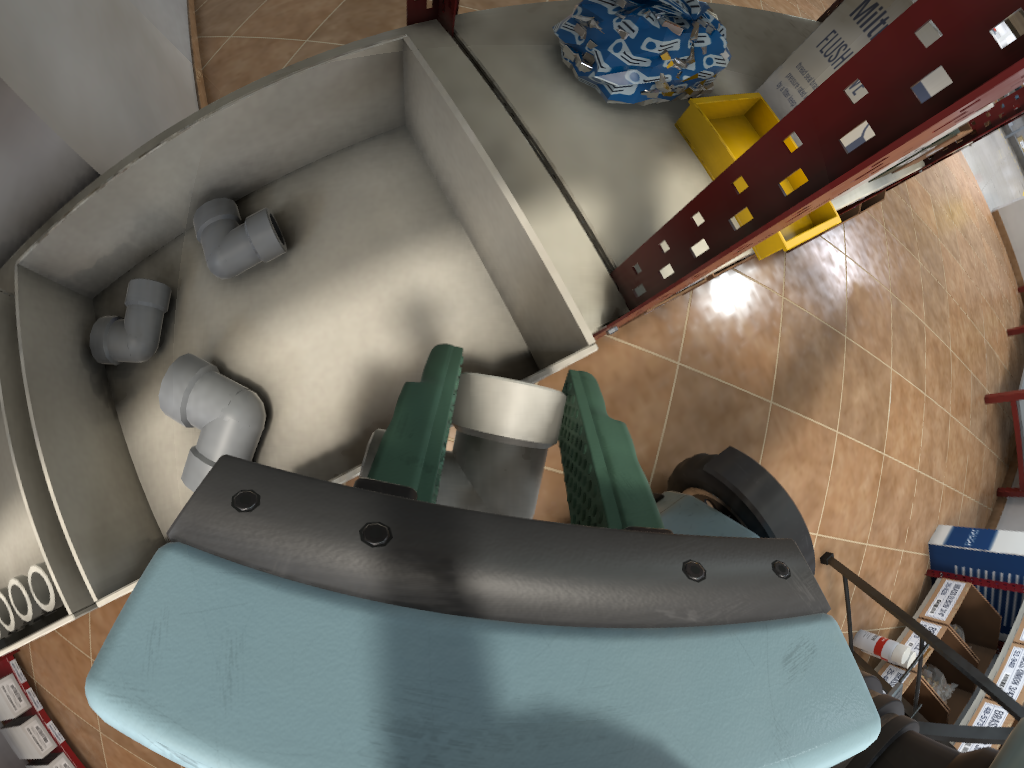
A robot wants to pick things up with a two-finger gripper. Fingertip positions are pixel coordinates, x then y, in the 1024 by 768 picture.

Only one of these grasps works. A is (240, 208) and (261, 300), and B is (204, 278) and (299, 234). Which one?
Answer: B

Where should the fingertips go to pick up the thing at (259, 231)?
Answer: [[202, 272], [300, 232]]

